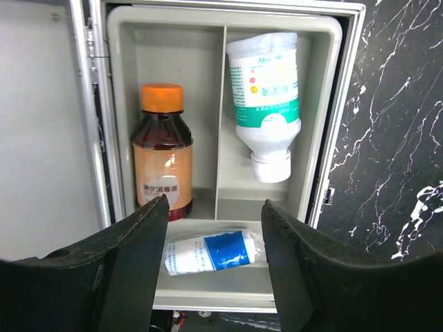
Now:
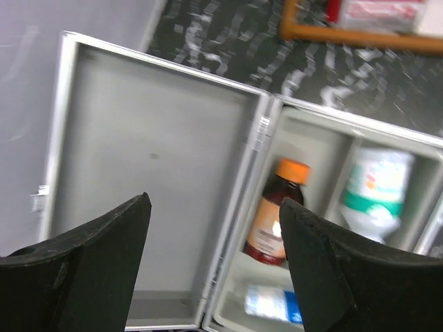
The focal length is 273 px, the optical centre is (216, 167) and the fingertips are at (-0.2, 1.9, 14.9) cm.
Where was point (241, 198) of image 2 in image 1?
[104, 151]
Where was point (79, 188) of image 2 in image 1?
out of view
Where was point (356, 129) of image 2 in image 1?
[217, 15]
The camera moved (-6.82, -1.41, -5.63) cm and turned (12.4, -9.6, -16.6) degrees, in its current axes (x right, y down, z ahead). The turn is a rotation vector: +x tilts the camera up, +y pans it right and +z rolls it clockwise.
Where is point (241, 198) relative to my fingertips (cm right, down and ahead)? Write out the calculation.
Same point in image 1: (104, 151)
Lens distortion: small
With the camera's turn undone = (104, 151) rotated by (-12.4, 9.6, 16.6) degrees = (154, 186)
Parallax in x = 154 - 241 = -87 px
Pixels from centre = 154 - 216 = -62 px
Depth = (focal length × move right - pixels from centre × move ahead) / parallax = (273 × (-6.82) - (-62) × (-5.63)) / (-87) = (-1861.86 - 349.06) / (-87) = -2210.92 / (-87) = 25.4 cm
Right of the camera = (x - centre x) × depth / focal length = (241 - 216) × 25.4 / 273 = 2.3 cm
Down from the camera = (y - centre y) × depth / focal length = (198 - 167) × 25.4 / 273 = 2.9 cm
Offset = (right, down, depth) - fingertips = (2.3, 2.9, 25.4) - (-0.2, 1.9, 14.9) = (2.5, 1.0, 10.5) cm
Would closing now pinch that exact spot? no
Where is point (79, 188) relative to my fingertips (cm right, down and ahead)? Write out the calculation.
Same point in image 1: out of view, so can't triangulate
Estimated depth ≈ 24.3 cm
Right of the camera ≈ -12.4 cm
Down from the camera ≈ 1.9 cm
Offset = (right, down, depth) - fingertips = (-12.4, 1.9, 24.3) - (-0.2, 1.9, 14.9) = (-12.2, 0.0, 9.4) cm
Would closing now pinch that exact spot? no
